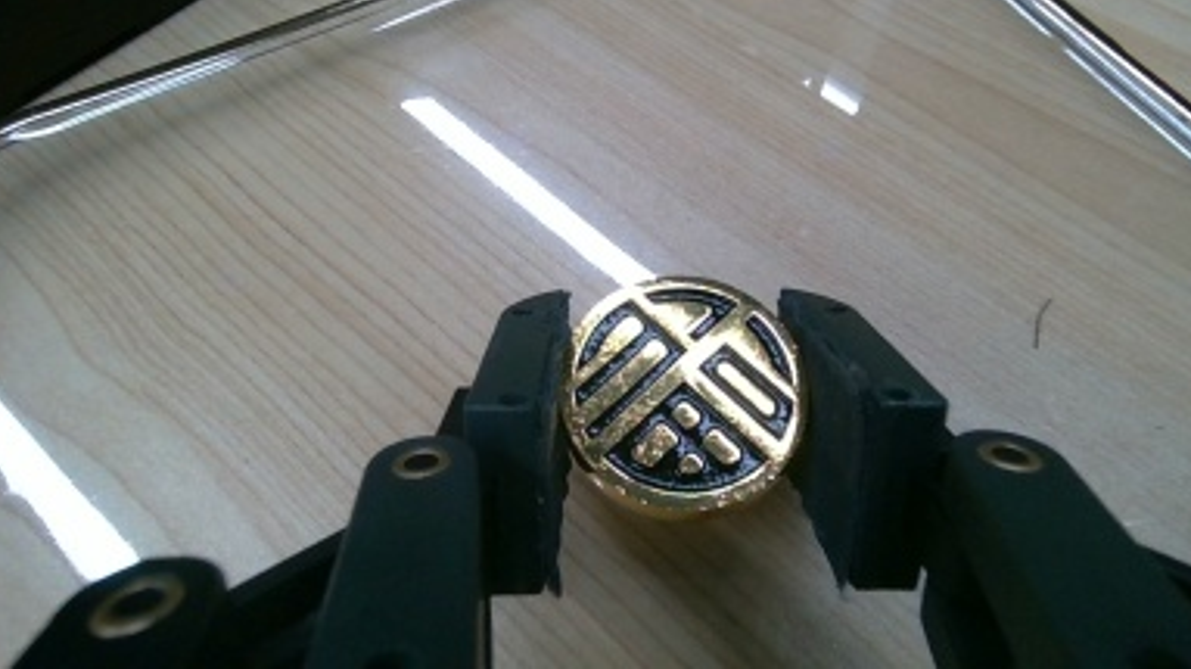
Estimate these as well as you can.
The round gold-and-black coin-shaped token at (682, 412) is roughly 0.026m across.
